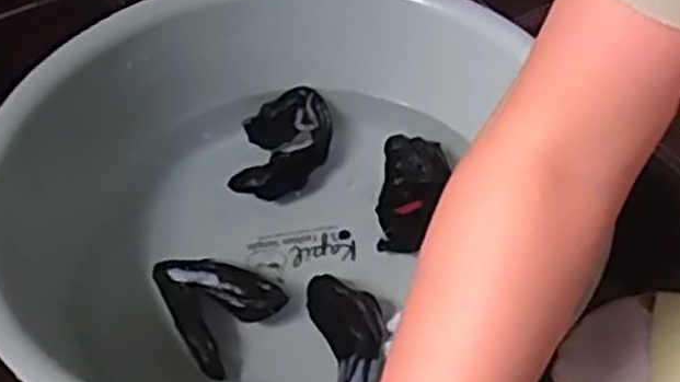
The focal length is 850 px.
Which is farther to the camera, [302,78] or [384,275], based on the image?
[302,78]

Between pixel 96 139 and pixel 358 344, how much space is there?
0.242 meters

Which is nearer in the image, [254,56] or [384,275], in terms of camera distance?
[384,275]

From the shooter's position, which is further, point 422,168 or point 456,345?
point 422,168

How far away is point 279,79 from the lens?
699 millimetres

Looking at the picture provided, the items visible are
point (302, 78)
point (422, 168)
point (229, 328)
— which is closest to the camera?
point (229, 328)

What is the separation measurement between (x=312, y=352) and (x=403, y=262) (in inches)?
3.68

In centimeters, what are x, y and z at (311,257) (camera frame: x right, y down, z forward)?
(-2.1, 4.9, 62.5)

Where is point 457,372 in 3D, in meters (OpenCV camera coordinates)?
(0.045, 0.069, 0.321)

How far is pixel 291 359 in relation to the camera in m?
0.565

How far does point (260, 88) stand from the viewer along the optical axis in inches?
27.44

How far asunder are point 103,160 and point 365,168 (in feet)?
0.646

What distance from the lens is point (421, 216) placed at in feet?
2.023

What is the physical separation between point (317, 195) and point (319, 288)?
0.319 ft

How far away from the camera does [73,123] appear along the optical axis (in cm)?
59.7

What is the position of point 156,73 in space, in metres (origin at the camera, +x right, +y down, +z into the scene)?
(-0.138, -0.088, 0.641)

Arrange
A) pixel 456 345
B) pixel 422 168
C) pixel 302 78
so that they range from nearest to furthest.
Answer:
pixel 456 345 < pixel 422 168 < pixel 302 78

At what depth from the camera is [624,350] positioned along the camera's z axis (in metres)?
0.554

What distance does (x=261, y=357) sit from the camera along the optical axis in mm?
568

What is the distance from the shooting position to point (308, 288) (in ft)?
1.941

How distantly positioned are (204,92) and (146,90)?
51 mm

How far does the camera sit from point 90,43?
1.979 feet

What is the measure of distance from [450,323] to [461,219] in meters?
0.040
